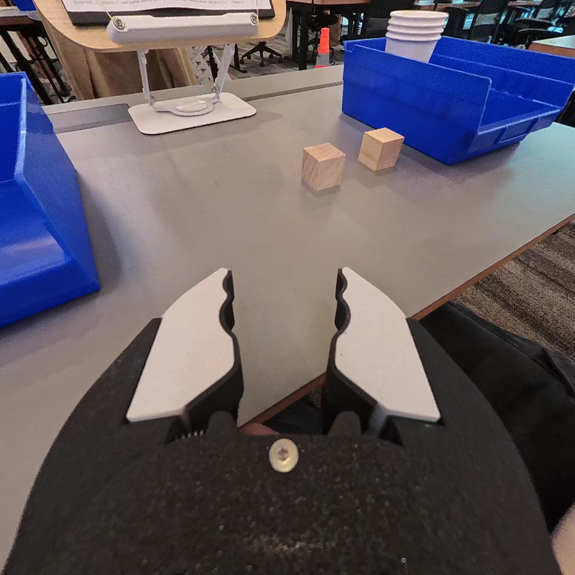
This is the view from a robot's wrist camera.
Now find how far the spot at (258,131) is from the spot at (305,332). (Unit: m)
0.404
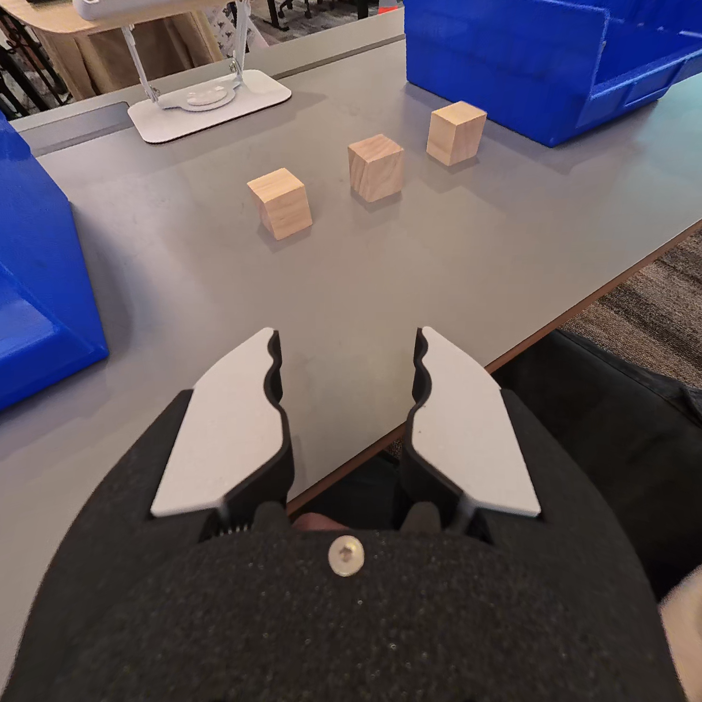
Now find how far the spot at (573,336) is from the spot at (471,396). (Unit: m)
0.427
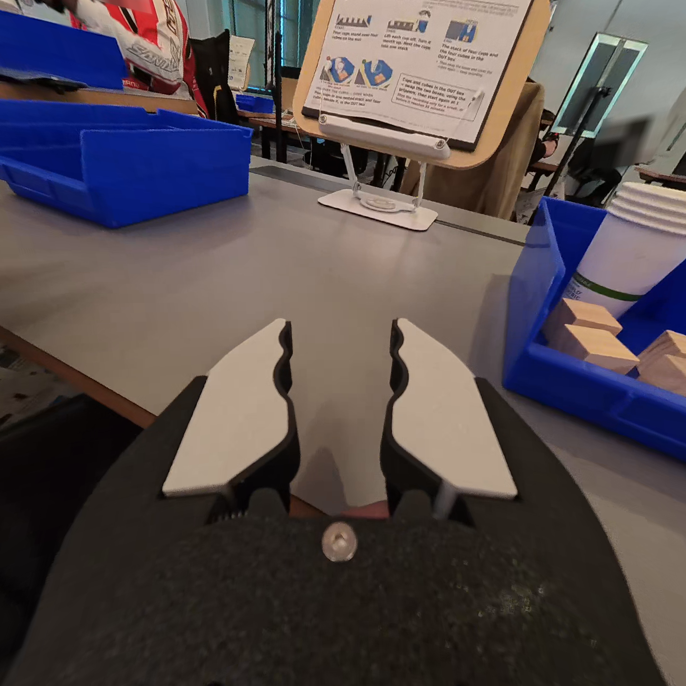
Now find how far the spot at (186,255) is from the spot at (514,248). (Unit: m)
0.532
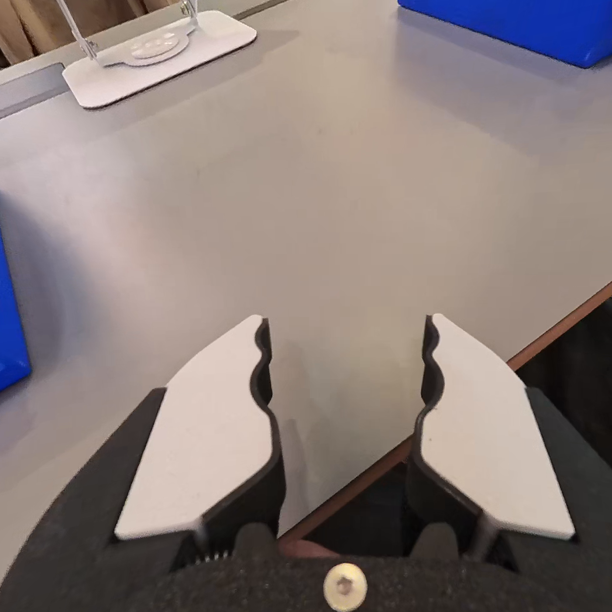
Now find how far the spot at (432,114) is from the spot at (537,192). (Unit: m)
0.125
